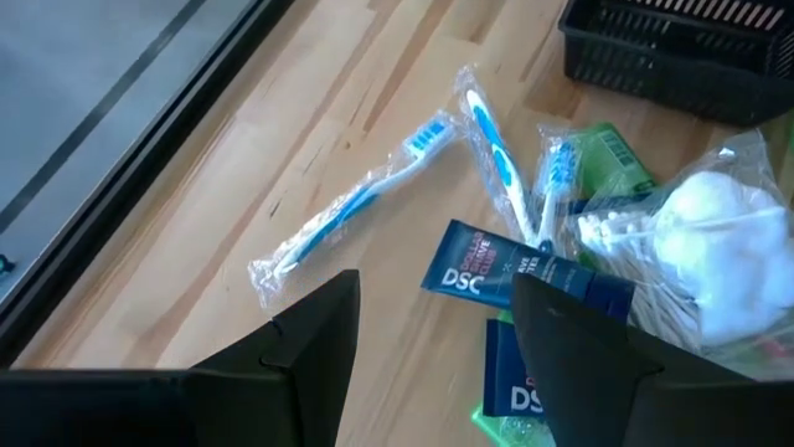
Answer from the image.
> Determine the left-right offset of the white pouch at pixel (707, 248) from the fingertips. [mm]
Estimate: 130 mm to the right.
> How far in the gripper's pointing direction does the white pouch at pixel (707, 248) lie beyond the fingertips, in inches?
About 2.8 in, forward only.
